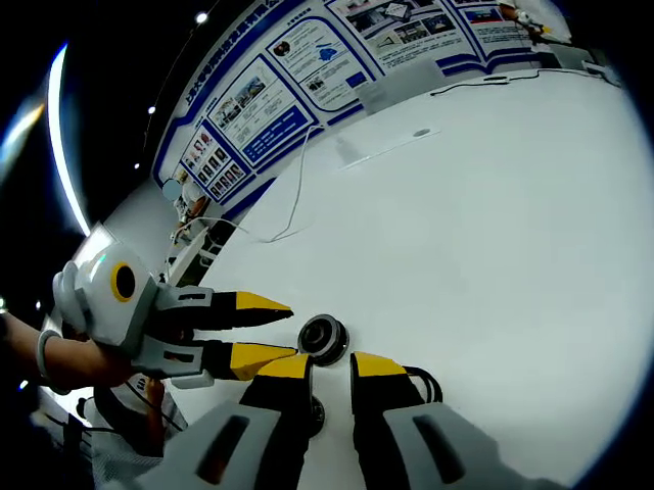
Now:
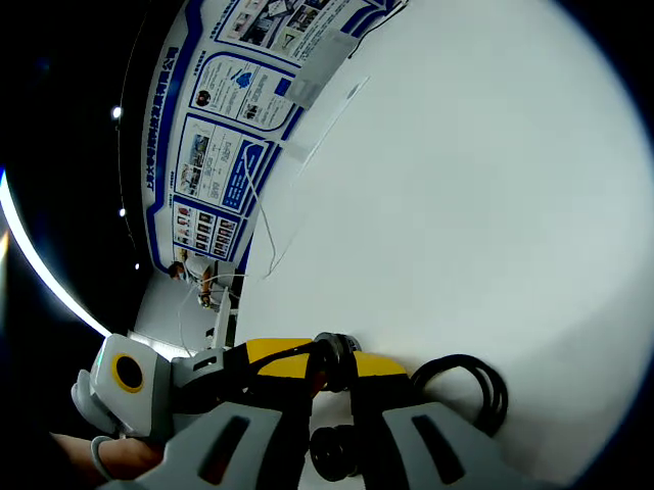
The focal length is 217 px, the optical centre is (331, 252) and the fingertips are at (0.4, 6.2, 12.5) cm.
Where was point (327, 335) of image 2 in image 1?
[331, 319]
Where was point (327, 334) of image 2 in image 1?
[331, 318]
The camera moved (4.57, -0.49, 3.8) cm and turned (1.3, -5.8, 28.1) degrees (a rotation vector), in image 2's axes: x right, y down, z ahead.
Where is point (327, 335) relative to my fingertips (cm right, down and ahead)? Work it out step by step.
Same point in image 1: (331, 319)
Lens distortion: small
With the camera's turn undone = (331, 319) rotated by (-1.3, 5.8, -28.1) degrees = (386, 312)
Parallax in x = 386 - 327 = 59 px
Pixels from centre = 386 - 331 = 55 px
Depth = (focal length × move right - pixels from centre × move ahead) / parallax = (217 × 4.57 - 55 × 3.8) / 59 = (991.69 - 209) / 59 = 782.69 / 59 = 13.3 cm
Right of the camera ≈ -0.2 cm
Down from the camera ≈ 5.3 cm
Offset = (right, down, depth) - fingertips = (-0.2, 5.3, 13.3) - (0.4, 6.2, 12.5) = (-0.6, -0.9, 0.8) cm
If I closed now, would that point be between the fingertips? maybe
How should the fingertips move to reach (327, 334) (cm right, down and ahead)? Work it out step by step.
Same point in image 1: (331, 318)
Lens distortion: small
With the camera's turn undone = (331, 318) rotated by (-1.3, 5.8, -28.1) degrees = (385, 311)
Parallax in x = 385 - 327 = 58 px
Pixels from centre = 385 - 331 = 54 px
Depth = (focal length × move right - pixels from centre × move ahead) / parallax = (217 × 4.57 - 54 × 3.8) / 58 = (991.69 - 205.2) / 58 = 786.49 / 58 = 13.6 cm
Right of the camera ≈ -0.2 cm
Down from the camera ≈ 5.4 cm
Offset = (right, down, depth) - fingertips = (-0.2, 5.4, 13.6) - (0.4, 6.2, 12.5) = (-0.6, -0.8, 1.1) cm
If I closed now, would that point be between the fingertips? maybe
